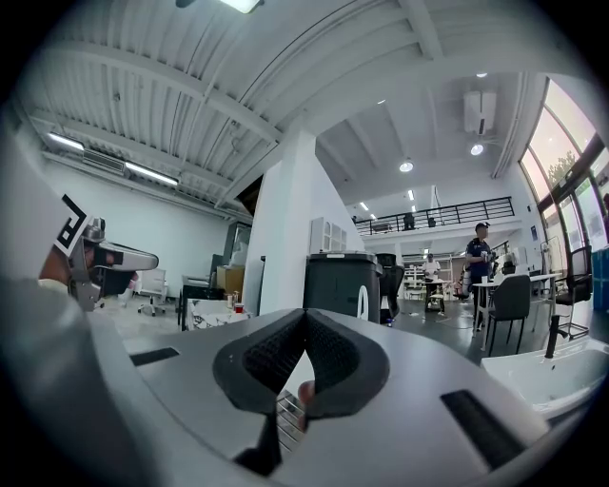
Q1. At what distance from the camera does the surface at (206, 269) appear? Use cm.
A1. 363.1 centimeters

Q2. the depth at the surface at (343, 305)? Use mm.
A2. 953 millimeters

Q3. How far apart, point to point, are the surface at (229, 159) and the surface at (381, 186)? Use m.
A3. 6.395 meters

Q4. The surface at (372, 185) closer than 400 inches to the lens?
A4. yes

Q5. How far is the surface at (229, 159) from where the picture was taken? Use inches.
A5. 87.2 inches

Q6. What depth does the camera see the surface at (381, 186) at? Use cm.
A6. 614.2 centimeters

